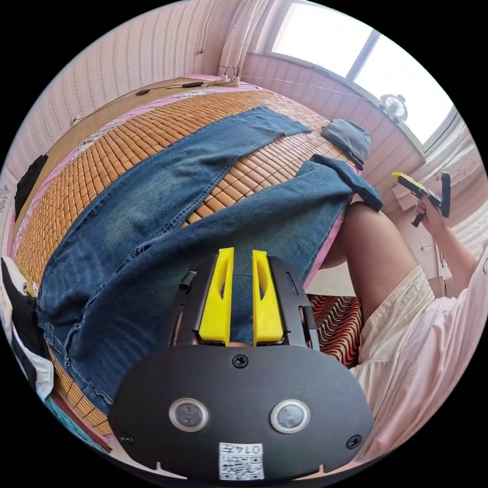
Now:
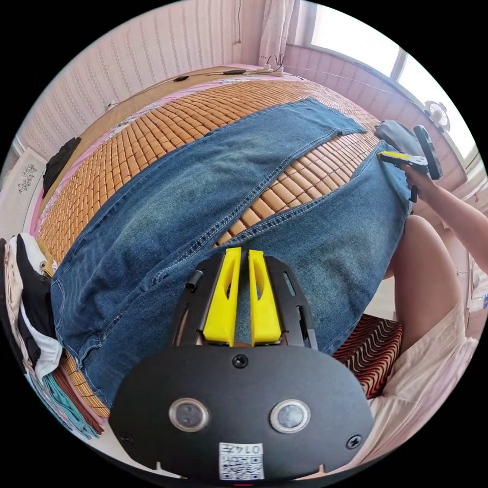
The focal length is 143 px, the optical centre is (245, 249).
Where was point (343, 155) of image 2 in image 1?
[286, 155]
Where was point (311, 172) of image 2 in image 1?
[256, 172]
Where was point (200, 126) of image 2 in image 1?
[155, 145]
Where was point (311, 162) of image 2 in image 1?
[256, 164]
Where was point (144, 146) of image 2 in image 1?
[107, 166]
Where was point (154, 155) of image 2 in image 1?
[117, 175]
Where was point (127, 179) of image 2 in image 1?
[94, 197]
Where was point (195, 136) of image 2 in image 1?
[153, 154]
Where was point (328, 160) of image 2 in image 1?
[271, 162]
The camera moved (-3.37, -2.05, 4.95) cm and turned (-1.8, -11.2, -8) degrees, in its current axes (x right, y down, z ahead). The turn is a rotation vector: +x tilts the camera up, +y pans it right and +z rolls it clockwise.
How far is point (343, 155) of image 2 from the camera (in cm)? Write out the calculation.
Same point in image 1: (286, 155)
Lens distortion: too large to triangulate
Estimated depth ≈ 29.8 cm
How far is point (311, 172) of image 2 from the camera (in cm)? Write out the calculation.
Same point in image 1: (256, 172)
Lens distortion: too large to triangulate
Estimated depth ≈ 27.3 cm
